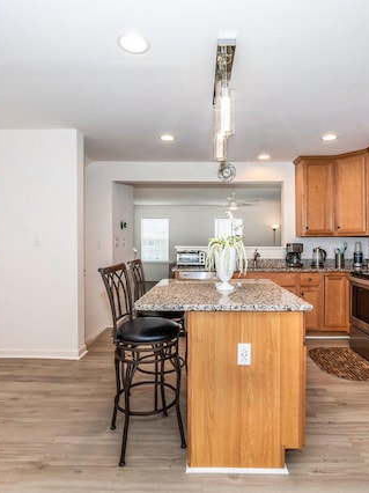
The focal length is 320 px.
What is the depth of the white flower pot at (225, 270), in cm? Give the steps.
Edges: (225, 247), (225, 293)
Physical size ≈ 29.4 cm
Size in pixels = 293 - 247 = 46 px
Distance = focal length × physical size / size in pixels = 320 × 29.4 / 46 = 204.5 cm
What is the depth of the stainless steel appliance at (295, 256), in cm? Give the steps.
Edges: (294, 242), (294, 266)
Physical size ≈ 33.5 cm
Size in pixels = 266 - 242 = 24 px
Distance = focal length × physical size / size in pixels = 320 × 33.5 / 24 = 446.7 cm
